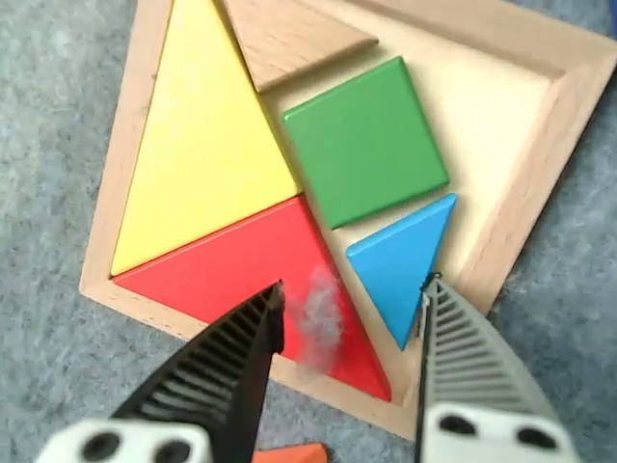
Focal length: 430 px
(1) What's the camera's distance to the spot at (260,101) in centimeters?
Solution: 12.4 centimetres
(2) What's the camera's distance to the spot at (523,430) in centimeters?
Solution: 7.2 centimetres
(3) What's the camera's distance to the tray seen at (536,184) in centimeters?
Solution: 11.4 centimetres
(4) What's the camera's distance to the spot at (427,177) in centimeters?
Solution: 11.6 centimetres
